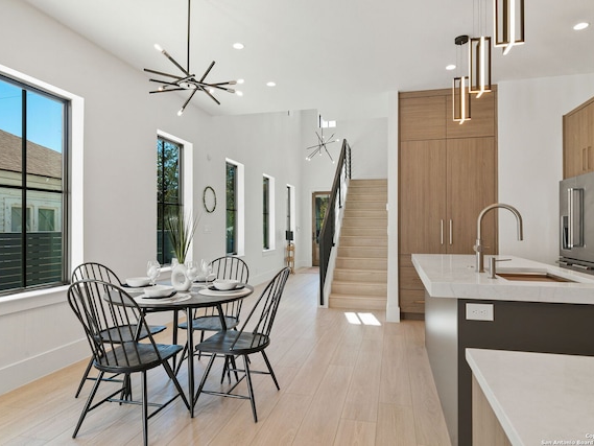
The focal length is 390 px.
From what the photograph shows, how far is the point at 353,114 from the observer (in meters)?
6.48

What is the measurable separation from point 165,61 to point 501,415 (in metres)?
4.48

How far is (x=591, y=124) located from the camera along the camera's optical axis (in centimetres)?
410

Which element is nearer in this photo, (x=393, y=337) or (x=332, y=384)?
(x=332, y=384)

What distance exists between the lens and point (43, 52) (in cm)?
337

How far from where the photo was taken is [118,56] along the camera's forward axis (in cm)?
419

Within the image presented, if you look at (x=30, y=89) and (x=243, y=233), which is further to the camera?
(x=243, y=233)

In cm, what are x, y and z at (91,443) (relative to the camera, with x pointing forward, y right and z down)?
(225, -118, 126)

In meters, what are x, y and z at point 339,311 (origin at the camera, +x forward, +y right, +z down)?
(5.74, 0.62, 1.29)

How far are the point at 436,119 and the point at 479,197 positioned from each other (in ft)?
3.82

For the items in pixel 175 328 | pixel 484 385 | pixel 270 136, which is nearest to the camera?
pixel 484 385

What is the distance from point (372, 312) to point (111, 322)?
3.45m

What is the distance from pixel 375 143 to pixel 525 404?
1062cm

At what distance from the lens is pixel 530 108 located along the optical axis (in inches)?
193

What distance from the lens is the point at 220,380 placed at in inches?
125

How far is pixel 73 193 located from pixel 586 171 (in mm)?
5243

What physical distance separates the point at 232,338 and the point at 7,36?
9.56ft

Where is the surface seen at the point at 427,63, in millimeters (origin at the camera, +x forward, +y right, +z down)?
(4392, 1454, -1780)

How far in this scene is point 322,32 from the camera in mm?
3696

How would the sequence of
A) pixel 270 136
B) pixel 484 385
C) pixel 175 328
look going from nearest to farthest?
pixel 484 385, pixel 175 328, pixel 270 136

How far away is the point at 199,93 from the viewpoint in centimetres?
536

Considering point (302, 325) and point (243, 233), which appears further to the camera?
point (243, 233)

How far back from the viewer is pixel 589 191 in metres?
3.90
